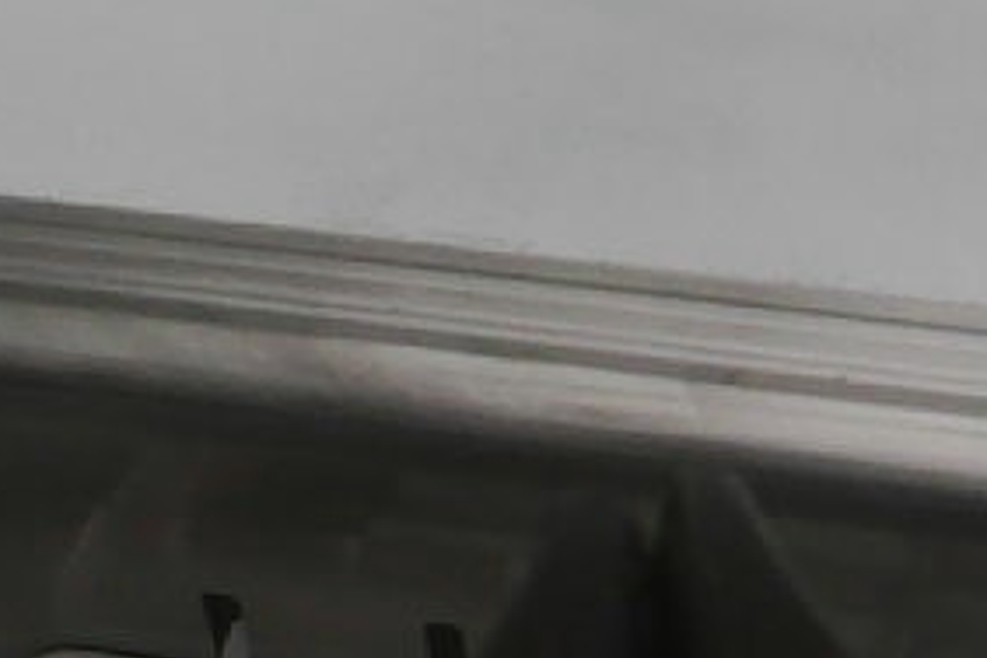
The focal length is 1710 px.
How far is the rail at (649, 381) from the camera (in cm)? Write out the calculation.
Real size ~ 1.9 cm
Edge pixels: (642, 439), (664, 276)
Size in the image = sqrt((664 - 642)**2 + (439 - 276)**2) = 164 px
Depth = focal length * real size / size in the image = 1710 * 1.9 / 164 = 19.8 cm
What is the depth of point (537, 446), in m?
0.20
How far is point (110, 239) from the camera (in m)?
0.21
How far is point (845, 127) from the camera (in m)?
0.19
